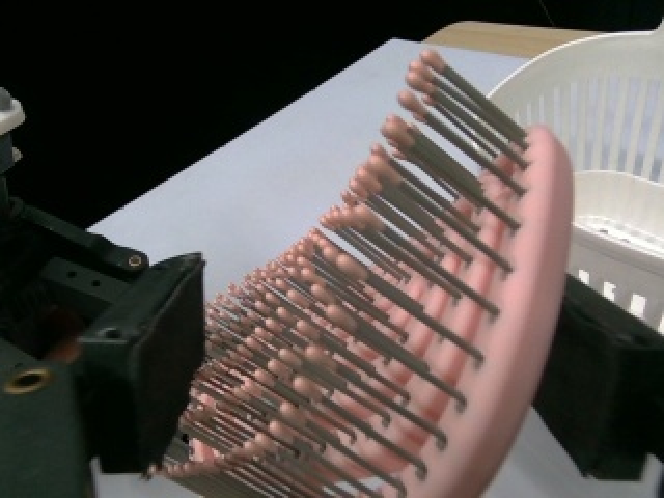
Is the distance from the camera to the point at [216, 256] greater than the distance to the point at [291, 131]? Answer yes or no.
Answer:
no
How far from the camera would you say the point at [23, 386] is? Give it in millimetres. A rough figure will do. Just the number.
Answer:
58
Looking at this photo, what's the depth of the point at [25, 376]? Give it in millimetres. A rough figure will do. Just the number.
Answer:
60
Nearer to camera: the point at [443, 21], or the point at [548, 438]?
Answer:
point at [548, 438]
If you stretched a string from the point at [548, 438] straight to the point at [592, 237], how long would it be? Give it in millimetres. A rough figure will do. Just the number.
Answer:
102
